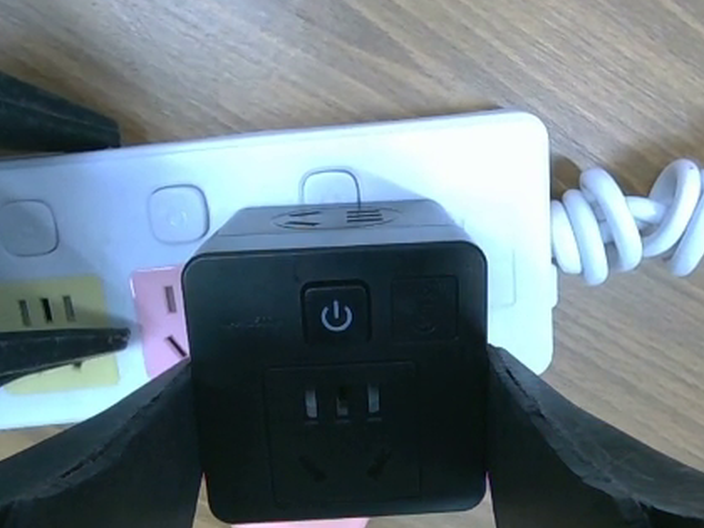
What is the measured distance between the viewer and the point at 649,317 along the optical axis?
223 millimetres

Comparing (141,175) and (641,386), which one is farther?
(641,386)

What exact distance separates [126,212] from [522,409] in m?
0.122

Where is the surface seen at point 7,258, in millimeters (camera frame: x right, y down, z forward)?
(-94, -1, 183)

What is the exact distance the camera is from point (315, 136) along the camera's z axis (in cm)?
17.8

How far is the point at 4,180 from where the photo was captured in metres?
0.178

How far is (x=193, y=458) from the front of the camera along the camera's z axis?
0.435 ft

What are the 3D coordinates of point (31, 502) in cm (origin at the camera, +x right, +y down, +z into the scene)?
(-3.5, 2.6, 7.2)

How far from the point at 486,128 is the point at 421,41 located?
4.1cm

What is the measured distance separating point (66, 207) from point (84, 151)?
0.018 metres

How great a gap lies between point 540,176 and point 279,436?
3.96 inches

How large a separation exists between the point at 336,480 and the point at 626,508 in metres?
0.082

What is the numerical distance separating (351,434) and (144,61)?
13.2cm

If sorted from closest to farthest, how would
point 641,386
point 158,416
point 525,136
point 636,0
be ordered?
point 158,416 → point 525,136 → point 636,0 → point 641,386

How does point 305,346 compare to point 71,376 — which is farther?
point 71,376

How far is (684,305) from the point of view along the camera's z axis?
222 millimetres

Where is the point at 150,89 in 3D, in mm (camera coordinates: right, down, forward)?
(-61, -52, 202)

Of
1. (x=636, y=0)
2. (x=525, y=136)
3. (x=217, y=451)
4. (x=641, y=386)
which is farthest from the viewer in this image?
(x=641, y=386)

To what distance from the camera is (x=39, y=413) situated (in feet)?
0.640

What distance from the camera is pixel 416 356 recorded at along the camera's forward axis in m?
0.129

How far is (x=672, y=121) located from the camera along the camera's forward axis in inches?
8.18

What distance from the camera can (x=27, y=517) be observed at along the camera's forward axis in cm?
7.1

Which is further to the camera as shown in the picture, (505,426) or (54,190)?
(54,190)
